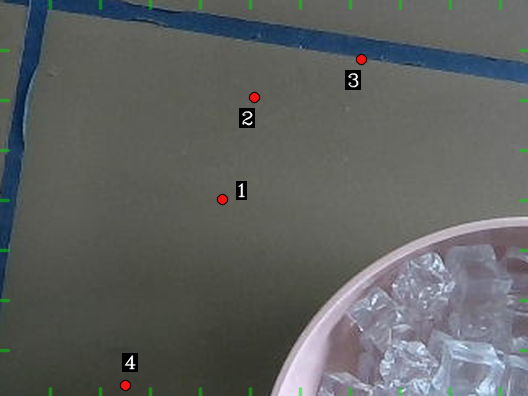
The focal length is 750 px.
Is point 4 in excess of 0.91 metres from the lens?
no
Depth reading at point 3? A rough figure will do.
It's 0.37 metres away.
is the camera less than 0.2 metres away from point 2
no
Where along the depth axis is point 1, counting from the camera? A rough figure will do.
Looks like 0.39 metres.
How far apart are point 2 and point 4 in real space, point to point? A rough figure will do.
It comes to 0.16 metres.
